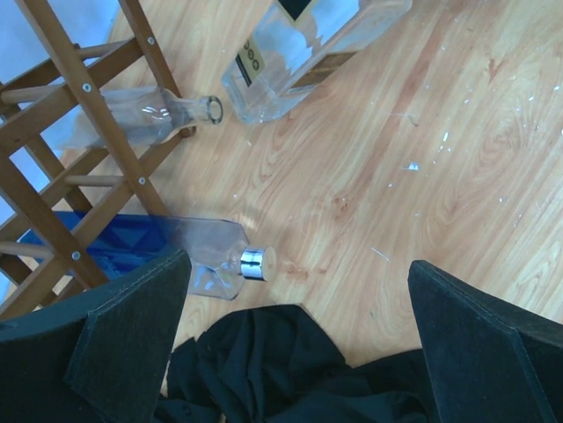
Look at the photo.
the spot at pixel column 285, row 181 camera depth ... 43.5 centimeters
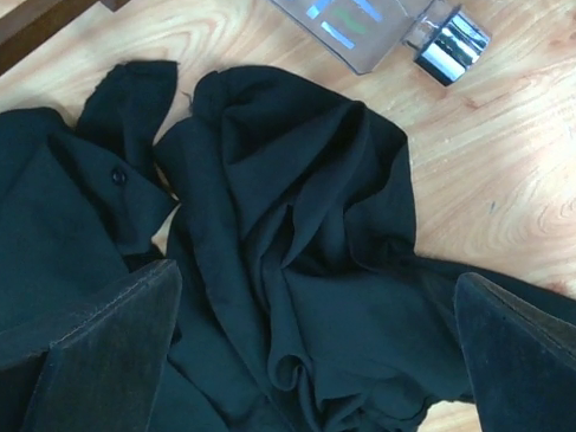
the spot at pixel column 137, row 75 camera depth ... 33.1 centimeters
